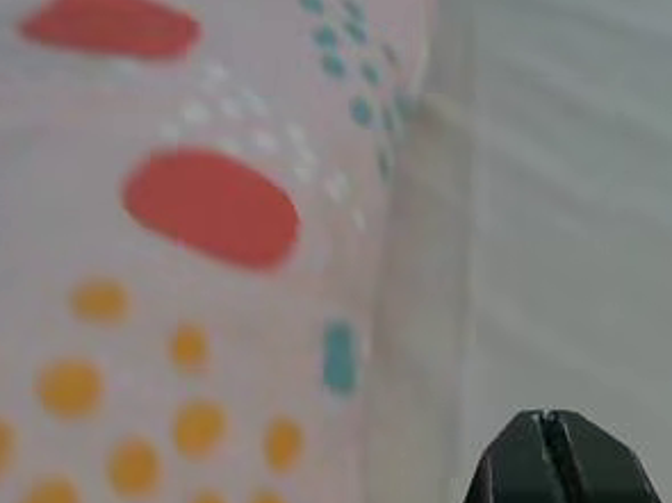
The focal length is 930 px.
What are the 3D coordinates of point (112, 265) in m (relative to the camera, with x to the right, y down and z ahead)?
(-0.060, 0.004, 0.265)

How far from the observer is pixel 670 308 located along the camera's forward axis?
394 mm

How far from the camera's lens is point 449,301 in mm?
401

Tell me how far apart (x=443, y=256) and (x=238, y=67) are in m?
0.126

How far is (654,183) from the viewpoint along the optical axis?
0.475m

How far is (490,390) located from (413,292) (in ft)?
0.218

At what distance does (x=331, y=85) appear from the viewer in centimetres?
39.5

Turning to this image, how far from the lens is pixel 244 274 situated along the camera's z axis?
0.289 m

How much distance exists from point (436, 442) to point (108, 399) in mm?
141

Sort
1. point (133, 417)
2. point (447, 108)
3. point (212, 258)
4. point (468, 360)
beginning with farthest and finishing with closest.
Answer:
point (447, 108) > point (468, 360) > point (212, 258) > point (133, 417)

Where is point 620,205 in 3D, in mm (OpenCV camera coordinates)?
(144, -23, 460)

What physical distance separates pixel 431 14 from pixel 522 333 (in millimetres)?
245

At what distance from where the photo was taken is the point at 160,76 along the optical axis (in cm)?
34.5

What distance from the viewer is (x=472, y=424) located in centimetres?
34.4

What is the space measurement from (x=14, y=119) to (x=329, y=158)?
11.1 centimetres

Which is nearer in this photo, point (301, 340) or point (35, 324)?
point (35, 324)

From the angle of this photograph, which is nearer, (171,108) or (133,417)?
(133,417)

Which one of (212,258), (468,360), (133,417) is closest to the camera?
(133,417)

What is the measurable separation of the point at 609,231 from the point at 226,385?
0.824 ft

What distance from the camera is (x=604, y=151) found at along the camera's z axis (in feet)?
1.643

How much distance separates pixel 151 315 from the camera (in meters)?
0.258

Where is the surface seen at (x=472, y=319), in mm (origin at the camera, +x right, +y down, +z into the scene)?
(58, 29, 392)
